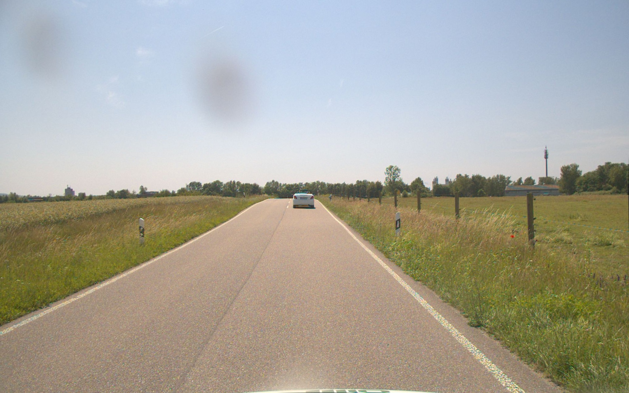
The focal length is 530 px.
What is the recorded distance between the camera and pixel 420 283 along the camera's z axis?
9.00m

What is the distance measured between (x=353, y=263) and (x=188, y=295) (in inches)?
167

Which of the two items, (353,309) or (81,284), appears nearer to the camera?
(353,309)

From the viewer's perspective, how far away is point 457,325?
617 centimetres

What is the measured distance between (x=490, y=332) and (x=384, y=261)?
576 cm

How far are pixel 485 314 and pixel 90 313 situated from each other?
17.0 feet

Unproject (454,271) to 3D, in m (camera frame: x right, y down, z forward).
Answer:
(2.26, 1.26, 8.85)

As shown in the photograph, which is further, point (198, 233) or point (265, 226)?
point (265, 226)

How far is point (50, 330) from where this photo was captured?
20.5ft

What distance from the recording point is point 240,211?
3659 centimetres

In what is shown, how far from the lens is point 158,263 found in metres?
12.4

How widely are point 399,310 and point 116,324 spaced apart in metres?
3.61

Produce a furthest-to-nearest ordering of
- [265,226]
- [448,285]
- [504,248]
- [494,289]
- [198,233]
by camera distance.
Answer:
[265,226]
[198,233]
[504,248]
[448,285]
[494,289]

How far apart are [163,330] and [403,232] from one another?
9.91m

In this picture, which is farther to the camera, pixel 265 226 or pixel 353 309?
pixel 265 226

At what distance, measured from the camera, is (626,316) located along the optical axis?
5.68 metres

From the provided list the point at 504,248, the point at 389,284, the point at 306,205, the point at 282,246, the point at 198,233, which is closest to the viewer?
the point at 389,284

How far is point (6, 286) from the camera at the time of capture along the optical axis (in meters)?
8.70

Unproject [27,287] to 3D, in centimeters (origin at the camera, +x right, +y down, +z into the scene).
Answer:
(-454, 140, 822)

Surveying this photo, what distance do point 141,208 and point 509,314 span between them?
97.4 ft

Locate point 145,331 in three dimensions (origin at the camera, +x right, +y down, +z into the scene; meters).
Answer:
(-2.01, 1.52, 6.12)

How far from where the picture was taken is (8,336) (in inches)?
240

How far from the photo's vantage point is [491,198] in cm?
4509
